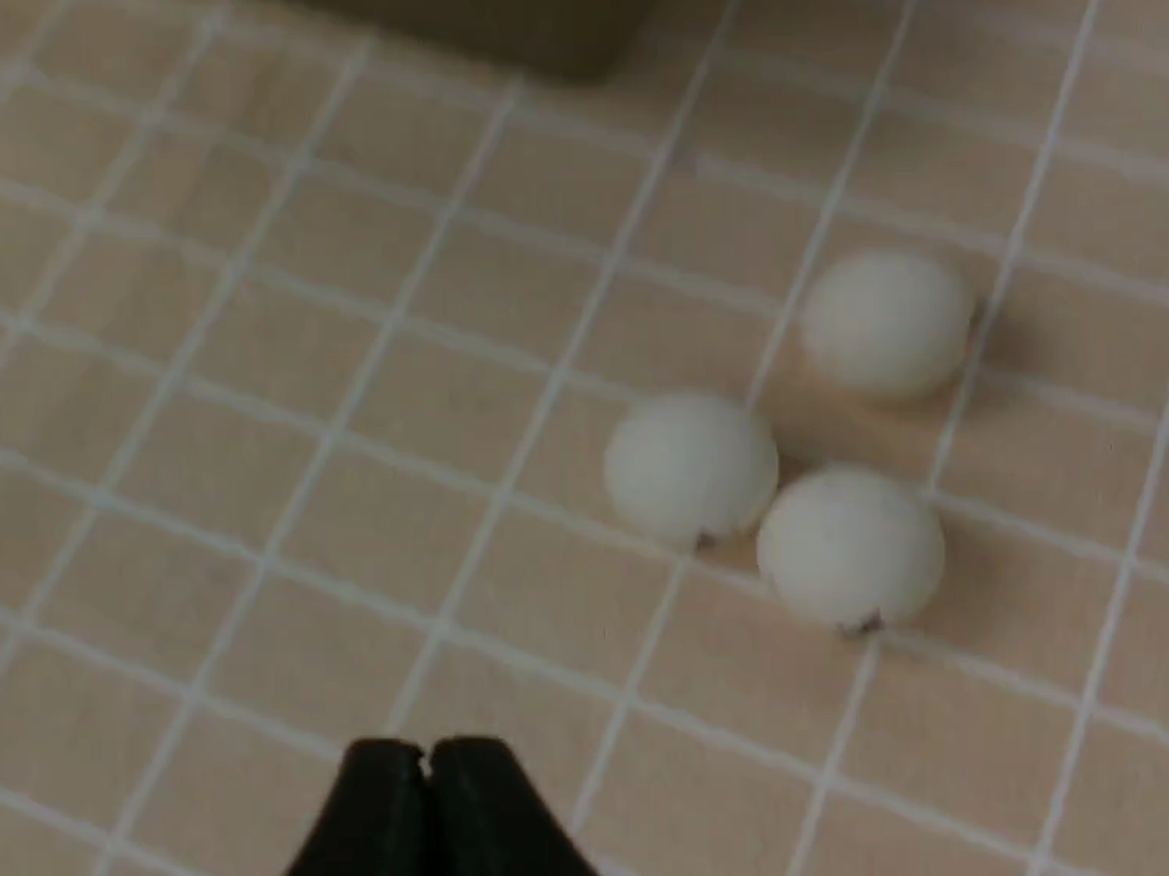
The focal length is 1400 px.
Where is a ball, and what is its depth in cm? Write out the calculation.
Position in the image: (691, 455)
Edges: (612, 438), (770, 499)
Apparent size = sqrt((770 - 612)**2 + (499 - 438)**2) = 169 px
Actual size ~ 3.8 cm
Depth = focal length * actual size / apparent size = 1400 * 3.8 / 169 = 31.5 cm
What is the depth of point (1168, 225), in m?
0.372
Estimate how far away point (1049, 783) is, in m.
0.318
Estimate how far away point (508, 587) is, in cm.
34.5
